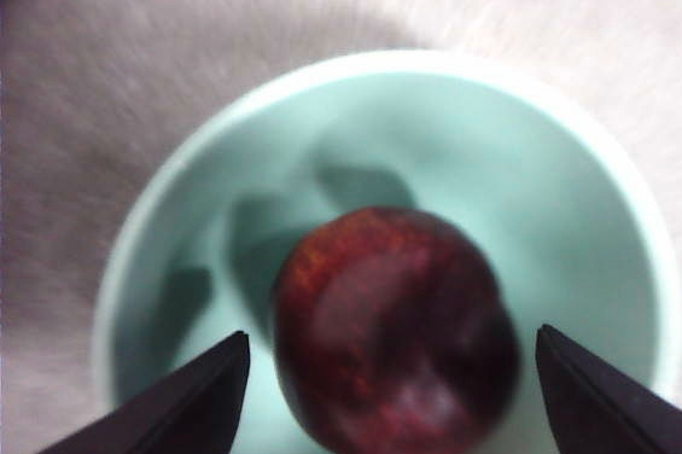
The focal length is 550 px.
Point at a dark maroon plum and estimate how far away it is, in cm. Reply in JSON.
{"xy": [392, 338], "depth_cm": 11.0}
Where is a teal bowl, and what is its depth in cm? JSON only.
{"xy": [549, 181], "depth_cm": 13.6}
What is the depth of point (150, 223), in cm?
10.6
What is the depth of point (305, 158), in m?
0.141
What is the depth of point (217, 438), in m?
0.105
